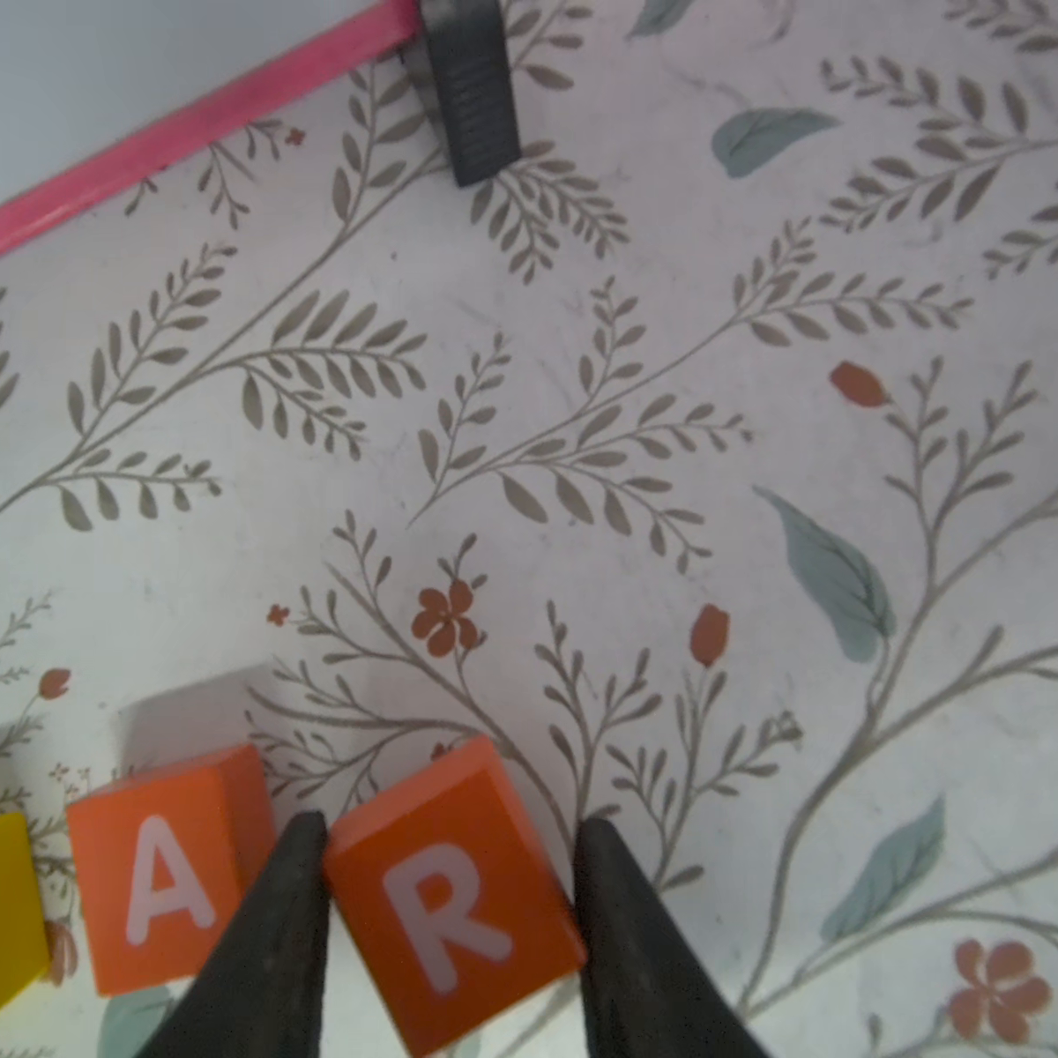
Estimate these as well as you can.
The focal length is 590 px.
Find the distance between the pink bar near x=170, y=145 and the camera. Give it in centimeters. Leave out the unit.
Answer:
10.3
What's the minimum gripper opening that fits around the block near x=440, y=875, in centimeters? Leave out the unit.
Answer:
3.1
Give me the depth of the block near x=440, y=875. Give it in centimeters. Leave out the unit.
Answer:
8.8
